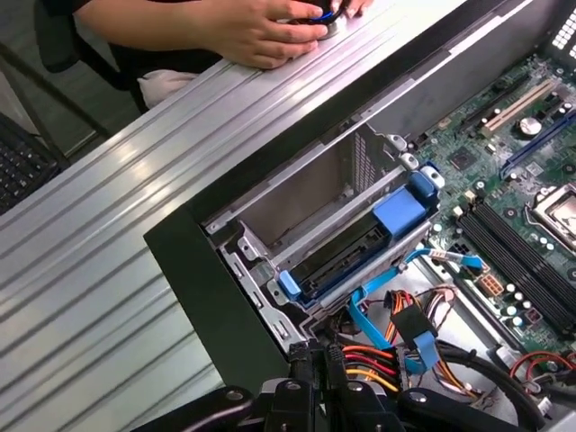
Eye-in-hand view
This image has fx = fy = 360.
[request] Could you estimate how far the point at <502, 135> is from the camera, in millimetres? Digits only.
[reply] 372
[request] Distance of the disk from the lens, in millimetres? Digits only.
[reply] 226
[request] I need to know which is nearer the camera, the grey drive cage at <315, 193> or the point at <301, 35>.
[reply] grey drive cage at <315, 193>
